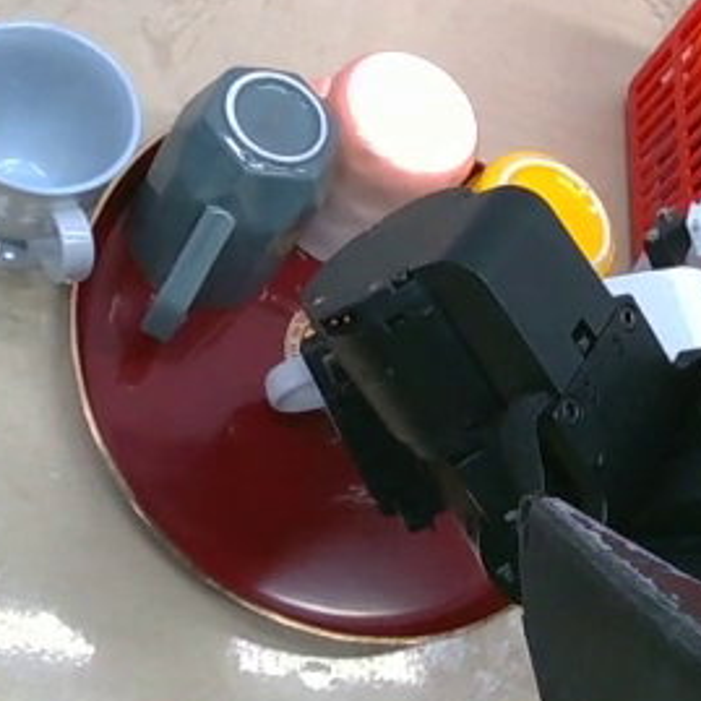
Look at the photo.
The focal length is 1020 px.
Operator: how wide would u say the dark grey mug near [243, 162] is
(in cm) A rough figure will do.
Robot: Around 8 cm.
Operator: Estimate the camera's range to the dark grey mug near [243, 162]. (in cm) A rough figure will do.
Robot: Around 43 cm.
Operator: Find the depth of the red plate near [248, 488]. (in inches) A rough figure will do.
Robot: Around 19 in.
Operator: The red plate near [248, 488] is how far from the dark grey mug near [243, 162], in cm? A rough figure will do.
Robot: Around 16 cm.
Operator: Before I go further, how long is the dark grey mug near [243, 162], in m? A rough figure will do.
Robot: Around 0.13 m.
